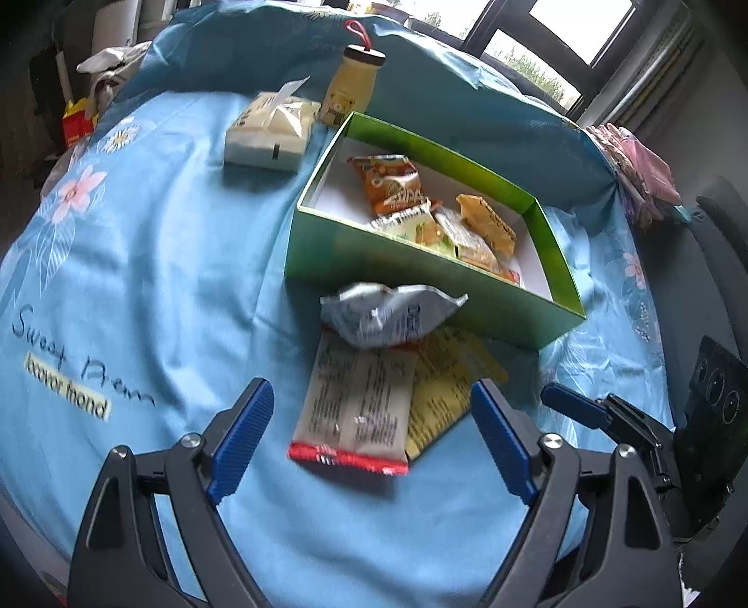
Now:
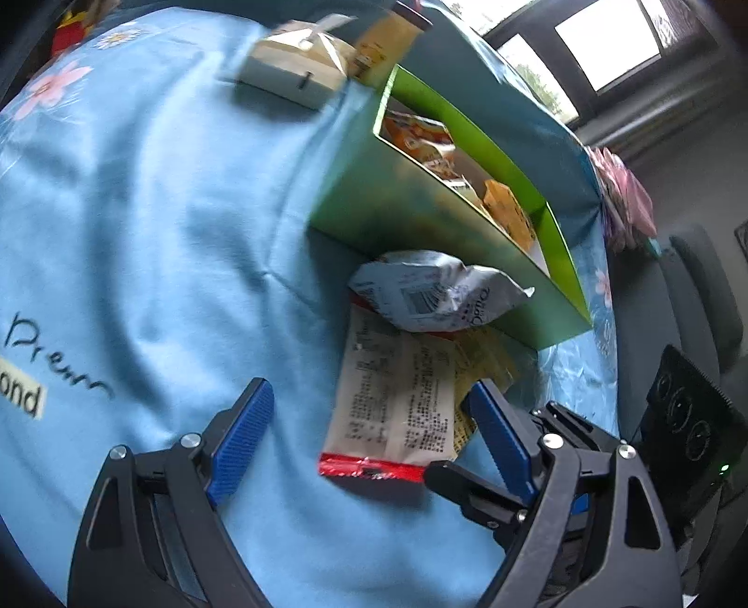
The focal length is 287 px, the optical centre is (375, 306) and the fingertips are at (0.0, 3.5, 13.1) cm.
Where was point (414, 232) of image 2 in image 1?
[372, 267]
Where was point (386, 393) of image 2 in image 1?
[340, 397]
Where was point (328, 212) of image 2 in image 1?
[295, 266]
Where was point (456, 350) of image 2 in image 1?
[419, 359]
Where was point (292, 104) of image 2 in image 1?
[273, 173]
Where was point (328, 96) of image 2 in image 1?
[299, 159]
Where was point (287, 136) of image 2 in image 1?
[266, 206]
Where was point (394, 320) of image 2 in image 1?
[349, 341]
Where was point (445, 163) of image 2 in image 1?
[409, 193]
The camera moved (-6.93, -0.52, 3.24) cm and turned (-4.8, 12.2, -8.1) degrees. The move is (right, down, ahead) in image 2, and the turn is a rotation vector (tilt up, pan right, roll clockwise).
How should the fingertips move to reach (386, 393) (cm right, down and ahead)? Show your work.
In image 1: (340, 397)
Lens distortion: small
Corrected for the turn = (340, 397) rotated by (4.8, -12.2, 8.1) degrees = (266, 365)
Shift in x = 266 - 386 = -120 px
Pixels from centre = 266 - 375 = -109 px
Depth = (focal length * move right - pixels from centre * move ahead) / shift = (287 * (-6.93) - (-109) * 3.24) / (-120) = (-1988.91 - (-353.16)) / (-120) = -1635.75 / (-120) = 13.6 cm
Right of the camera = (x - centre x) * depth / focal length = (386 - 375) * 13.6 / 287 = 0.5 cm
Down from the camera = (y - centre y) * depth / focal length = (393 - 306) * 13.6 / 287 = 4.1 cm
Offset = (right, down, depth) - fingertips = (0.5, 4.1, 13.6) - (0.0, 3.5, 13.1) = (0.5, 0.6, 0.5) cm
Would closing now pinch that exact spot? yes
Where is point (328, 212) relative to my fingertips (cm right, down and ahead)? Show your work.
In image 1: (295, 266)
Lens distortion: small
Corrected for the turn = (295, 266) rotated by (4.8, -12.2, 8.1) degrees = (231, 220)
Shift in x = 231 - 328 = -97 px
Pixels from centre = 231 - 375 = -144 px
Depth = (focal length * move right - pixels from centre * move ahead) / shift = (287 * (-6.93) - (-144) * 3.24) / (-97) = (-1988.91 - (-466.56)) / (-97) = -1522.35 / (-97) = 15.7 cm
Right of the camera: about -2.7 cm
Down from the camera: about -5.4 cm
Offset = (right, down, depth) - fingertips = (-2.7, -5.4, 15.7) - (0.0, 3.5, 13.1) = (-2.7, -8.9, 2.6) cm
Would closing now pinch that exact spot? no
